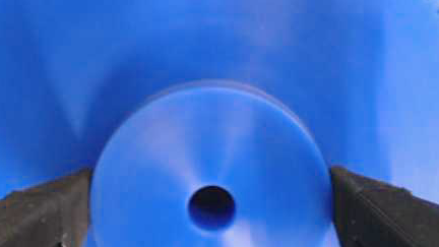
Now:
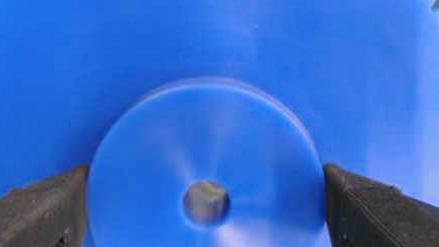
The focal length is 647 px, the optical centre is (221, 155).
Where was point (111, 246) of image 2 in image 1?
moved
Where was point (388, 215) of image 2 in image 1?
on the gripper
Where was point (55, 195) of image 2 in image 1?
moved
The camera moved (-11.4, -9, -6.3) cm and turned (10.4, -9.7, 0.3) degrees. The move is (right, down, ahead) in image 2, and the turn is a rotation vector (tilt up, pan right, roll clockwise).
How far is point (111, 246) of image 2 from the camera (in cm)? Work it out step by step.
In image 1: it moved, so can't triangulate
Depth by eye ≈ 16.3 cm
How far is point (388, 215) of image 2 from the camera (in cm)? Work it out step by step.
In image 1: it moves with the camera, so can't triangulate
Depth by eye ≈ 11.4 cm
